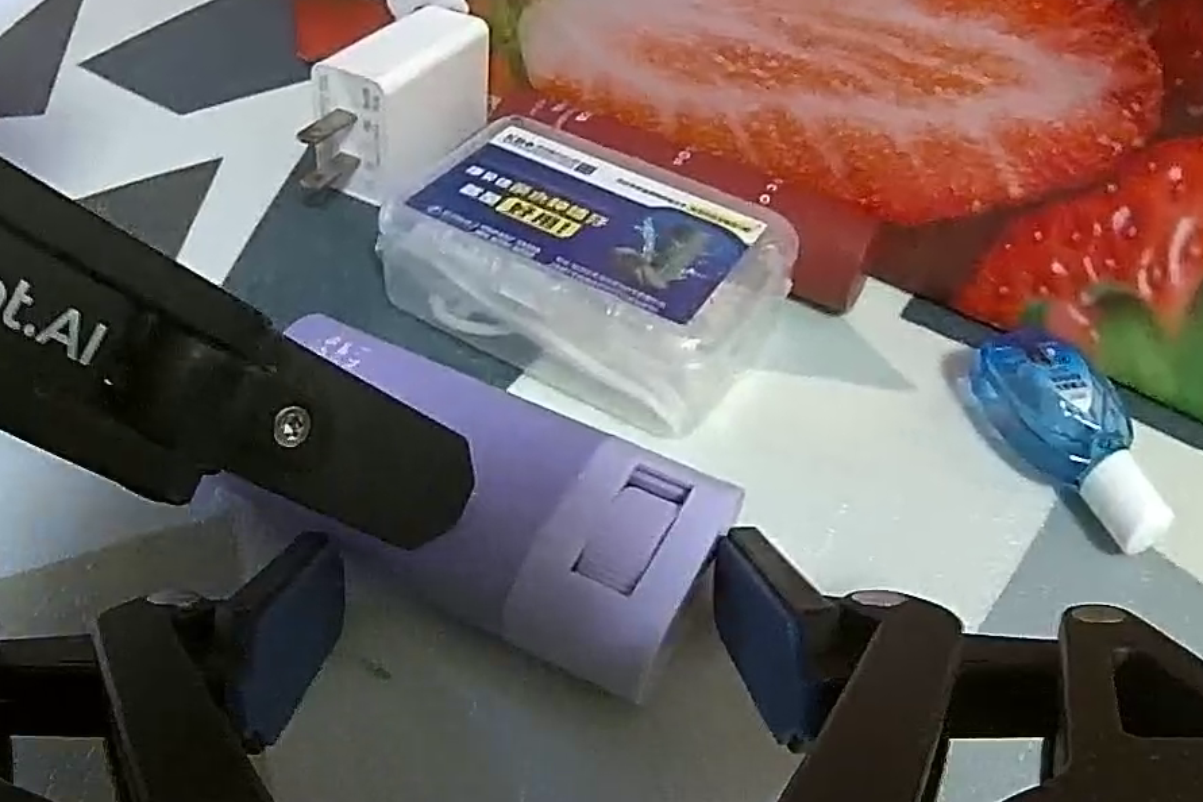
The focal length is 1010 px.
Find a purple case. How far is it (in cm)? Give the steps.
Position in the image: (578, 548)
Edges: (435, 604), (522, 399)
Apparent size = √((522 − 435)² + (604 − 399)²) = 223 px
True size ≈ 3.6 cm
Depth = focal length × true size / apparent size = 1010 × 3.6 / 223 = 16.3 cm
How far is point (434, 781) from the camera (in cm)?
14.1
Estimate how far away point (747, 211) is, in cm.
21.2
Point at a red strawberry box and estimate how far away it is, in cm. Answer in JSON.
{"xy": [1044, 0], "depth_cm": 17.7}
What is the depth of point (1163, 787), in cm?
5.5
